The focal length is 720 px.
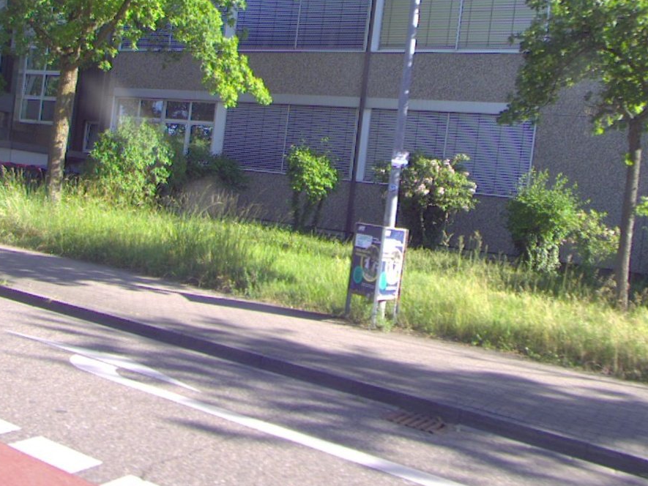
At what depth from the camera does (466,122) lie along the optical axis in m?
20.2

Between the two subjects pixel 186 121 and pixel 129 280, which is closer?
pixel 129 280

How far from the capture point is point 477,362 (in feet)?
26.1

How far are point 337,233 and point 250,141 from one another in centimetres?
431

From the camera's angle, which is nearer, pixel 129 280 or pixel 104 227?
pixel 129 280

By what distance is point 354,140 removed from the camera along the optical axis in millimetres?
21805

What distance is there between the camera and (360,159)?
2172 centimetres

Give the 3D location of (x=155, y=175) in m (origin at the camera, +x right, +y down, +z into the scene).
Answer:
(-4.39, -1.70, 18.52)

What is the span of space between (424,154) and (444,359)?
10672 millimetres

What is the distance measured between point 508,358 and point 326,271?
4.07m

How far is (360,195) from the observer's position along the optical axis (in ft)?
70.9

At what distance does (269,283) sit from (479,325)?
125 inches

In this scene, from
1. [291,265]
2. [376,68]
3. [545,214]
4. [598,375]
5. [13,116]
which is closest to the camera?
[598,375]

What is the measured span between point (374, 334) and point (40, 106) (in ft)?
77.1

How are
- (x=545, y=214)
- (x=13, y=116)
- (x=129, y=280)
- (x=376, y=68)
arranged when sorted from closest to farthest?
1. (x=129, y=280)
2. (x=545, y=214)
3. (x=376, y=68)
4. (x=13, y=116)

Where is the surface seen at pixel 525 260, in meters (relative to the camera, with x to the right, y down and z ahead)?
(4.70, 0.38, 17.21)

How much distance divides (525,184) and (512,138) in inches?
48.2

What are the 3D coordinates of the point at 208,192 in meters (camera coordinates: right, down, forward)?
(-3.44, -1.44, 21.23)

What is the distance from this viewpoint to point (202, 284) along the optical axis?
11031 mm

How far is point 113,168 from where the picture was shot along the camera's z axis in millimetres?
17692

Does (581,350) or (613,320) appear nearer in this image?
(581,350)

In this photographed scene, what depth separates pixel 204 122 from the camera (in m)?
29.0

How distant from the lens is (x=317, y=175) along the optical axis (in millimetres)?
17942
